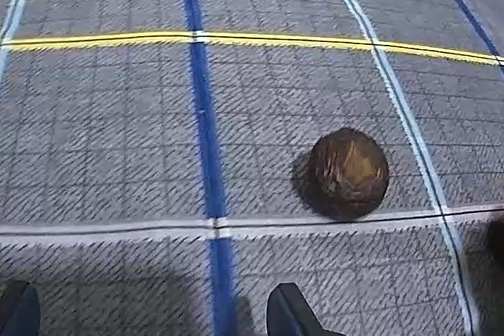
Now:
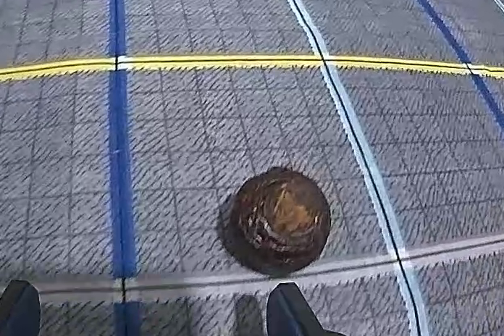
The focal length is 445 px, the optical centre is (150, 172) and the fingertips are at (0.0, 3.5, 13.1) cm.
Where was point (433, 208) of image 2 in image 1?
[469, 175]
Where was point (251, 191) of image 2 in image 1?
[325, 146]
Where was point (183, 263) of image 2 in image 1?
[266, 207]
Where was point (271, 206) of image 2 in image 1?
[342, 160]
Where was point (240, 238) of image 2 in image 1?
[315, 187]
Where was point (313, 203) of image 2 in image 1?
[375, 159]
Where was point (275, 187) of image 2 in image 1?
[345, 144]
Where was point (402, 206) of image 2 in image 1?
[444, 171]
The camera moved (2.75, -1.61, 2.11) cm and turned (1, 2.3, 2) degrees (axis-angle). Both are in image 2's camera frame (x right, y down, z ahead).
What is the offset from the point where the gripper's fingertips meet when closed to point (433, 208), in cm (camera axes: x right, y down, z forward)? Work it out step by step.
Match in image 1: (469, 175)
Lens distortion: too large to triangulate
Depth by eye ≈ 16.0 cm
Right of the camera ≈ 11.9 cm
Down from the camera ≈ 1.5 cm
From the fingertips = (right, down, depth) − fingertips = (11.9, 1.5, 16.0) − (0.0, 3.5, 13.1) = (11.9, -2.0, 2.9) cm
Would the fingertips close on that exact spot? no
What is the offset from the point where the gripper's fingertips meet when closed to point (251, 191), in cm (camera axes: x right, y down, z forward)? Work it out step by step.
Match in image 1: (325, 146)
Lens distortion: too large to triangulate
Depth by eye ≈ 14.3 cm
Right of the camera = (x − centre x) × depth ÷ focal length = (251 − 150) × 14.3 ÷ 445 = 3.2 cm
Down from the camera = (y − centre y) × depth ÷ focal length = (191 − 172) × 14.3 ÷ 445 = 0.6 cm
From the fingertips = (right, down, depth) − fingertips = (3.2, 0.6, 14.3) − (0.0, 3.5, 13.1) = (3.2, -2.9, 1.2) cm
Would the fingertips close on that exact spot? no
